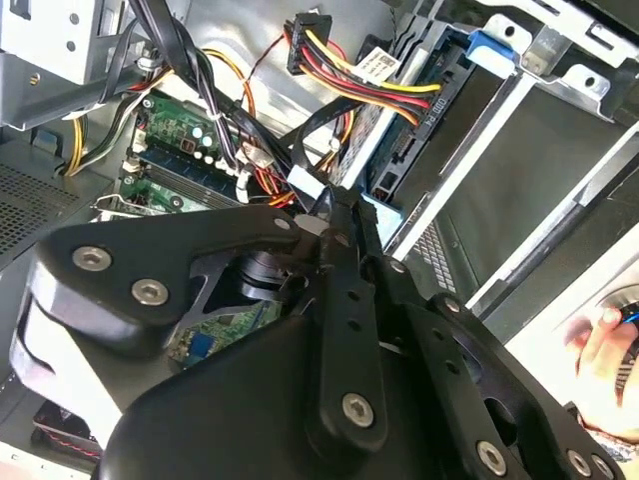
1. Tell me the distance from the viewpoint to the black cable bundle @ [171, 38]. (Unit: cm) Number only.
18.5
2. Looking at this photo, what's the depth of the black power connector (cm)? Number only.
15.8
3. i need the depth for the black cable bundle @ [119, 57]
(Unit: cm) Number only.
21.8
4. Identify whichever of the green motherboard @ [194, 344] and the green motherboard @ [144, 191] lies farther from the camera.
green motherboard @ [194, 344]
